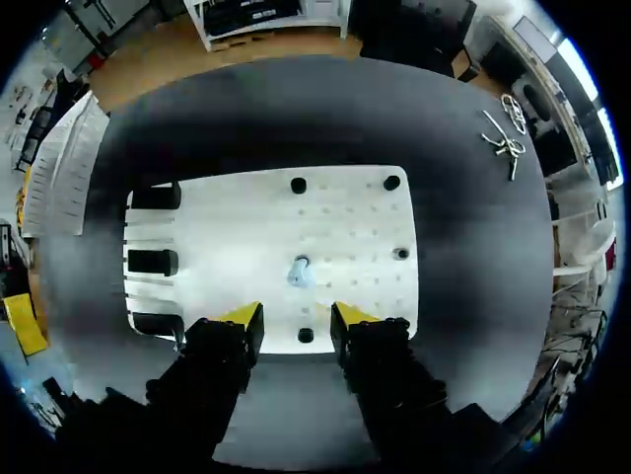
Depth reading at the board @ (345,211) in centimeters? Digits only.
16.9
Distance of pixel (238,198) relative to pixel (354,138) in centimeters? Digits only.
12.4
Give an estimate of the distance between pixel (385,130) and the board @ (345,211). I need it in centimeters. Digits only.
10.3
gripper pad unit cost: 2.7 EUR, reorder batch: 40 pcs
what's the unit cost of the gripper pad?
The gripper pad costs 2.7 EUR per unit.
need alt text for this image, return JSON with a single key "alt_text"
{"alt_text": "Fisheye view of a dark table holding a white board with black fittings, with two dark gripper fingers with yellow tips in the foreground."}
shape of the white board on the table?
Roughly rectangular, with rounded corners
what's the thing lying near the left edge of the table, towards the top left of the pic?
It looks like some white sheets of paper with printing on them.
